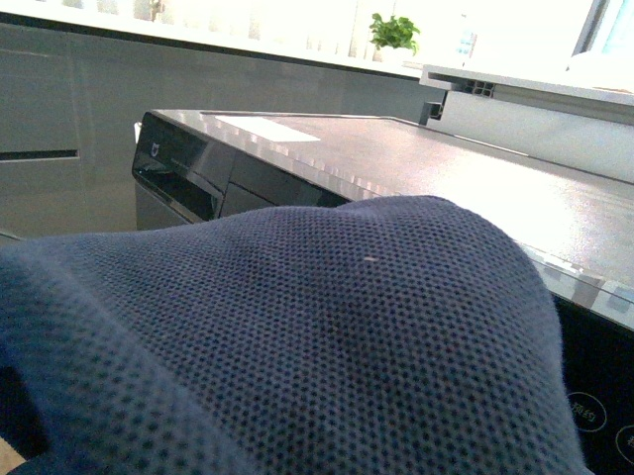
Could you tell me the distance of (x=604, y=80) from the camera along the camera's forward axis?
594mm

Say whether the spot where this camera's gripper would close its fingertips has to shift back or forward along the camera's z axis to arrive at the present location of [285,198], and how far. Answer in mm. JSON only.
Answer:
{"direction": "forward", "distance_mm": 207}

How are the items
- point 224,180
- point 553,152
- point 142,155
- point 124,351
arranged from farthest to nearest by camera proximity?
point 553,152
point 142,155
point 224,180
point 124,351

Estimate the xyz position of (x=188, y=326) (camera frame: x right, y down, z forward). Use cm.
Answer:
(-2.2, 1.5, 6.8)

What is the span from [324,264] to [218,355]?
0.024 m

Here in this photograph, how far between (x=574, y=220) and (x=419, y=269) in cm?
33.5

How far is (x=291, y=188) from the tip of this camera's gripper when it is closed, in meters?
0.214

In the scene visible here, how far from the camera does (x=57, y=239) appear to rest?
0.262 feet

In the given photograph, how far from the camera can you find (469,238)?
7.0 cm

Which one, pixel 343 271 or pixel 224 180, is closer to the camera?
pixel 343 271

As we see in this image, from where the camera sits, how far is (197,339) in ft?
0.219

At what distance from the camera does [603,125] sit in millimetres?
576

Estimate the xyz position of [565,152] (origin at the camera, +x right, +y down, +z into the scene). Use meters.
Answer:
(0.390, -0.141, 0.615)

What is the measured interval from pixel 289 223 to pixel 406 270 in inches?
1.10

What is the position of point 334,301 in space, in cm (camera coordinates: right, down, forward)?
(0.3, 1.0, 6.8)

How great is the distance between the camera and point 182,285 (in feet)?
0.241

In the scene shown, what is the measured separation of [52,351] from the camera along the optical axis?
63mm

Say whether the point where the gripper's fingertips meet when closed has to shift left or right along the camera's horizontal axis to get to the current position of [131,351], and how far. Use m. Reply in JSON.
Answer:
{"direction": "left", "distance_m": 0.038}

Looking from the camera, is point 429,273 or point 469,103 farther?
point 469,103

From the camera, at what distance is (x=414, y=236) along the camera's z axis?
71 millimetres

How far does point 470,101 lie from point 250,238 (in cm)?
72.7

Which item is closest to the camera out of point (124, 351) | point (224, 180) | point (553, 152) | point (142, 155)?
point (124, 351)

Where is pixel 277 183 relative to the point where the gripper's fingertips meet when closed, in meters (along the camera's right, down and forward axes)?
(-0.039, -0.069, 0.212)

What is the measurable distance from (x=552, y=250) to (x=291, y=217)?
0.235 metres

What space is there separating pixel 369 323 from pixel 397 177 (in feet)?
1.074

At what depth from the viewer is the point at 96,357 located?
0.062 meters
